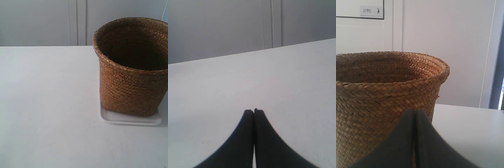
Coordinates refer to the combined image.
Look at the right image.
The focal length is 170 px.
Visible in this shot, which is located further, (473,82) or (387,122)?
(473,82)

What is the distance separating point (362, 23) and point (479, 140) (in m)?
0.87

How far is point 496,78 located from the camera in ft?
3.35

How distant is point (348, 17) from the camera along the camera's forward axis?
98.4cm

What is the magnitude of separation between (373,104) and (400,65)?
234 millimetres

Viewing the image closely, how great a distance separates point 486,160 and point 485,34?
72.5 centimetres

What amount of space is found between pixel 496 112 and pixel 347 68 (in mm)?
581

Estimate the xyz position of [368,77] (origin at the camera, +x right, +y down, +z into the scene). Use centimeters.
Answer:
(-13.5, -1.6, 45.1)

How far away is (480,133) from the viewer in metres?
0.55

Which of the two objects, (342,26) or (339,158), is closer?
(339,158)

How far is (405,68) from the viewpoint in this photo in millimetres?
461

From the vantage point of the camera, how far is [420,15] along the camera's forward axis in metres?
0.95

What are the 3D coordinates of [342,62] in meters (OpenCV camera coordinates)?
(-0.177, -0.048, 0.388)

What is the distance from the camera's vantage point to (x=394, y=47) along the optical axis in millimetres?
1019

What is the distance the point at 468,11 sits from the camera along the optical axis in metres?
0.94

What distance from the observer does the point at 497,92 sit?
41.11 inches

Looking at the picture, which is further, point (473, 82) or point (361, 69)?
point (473, 82)
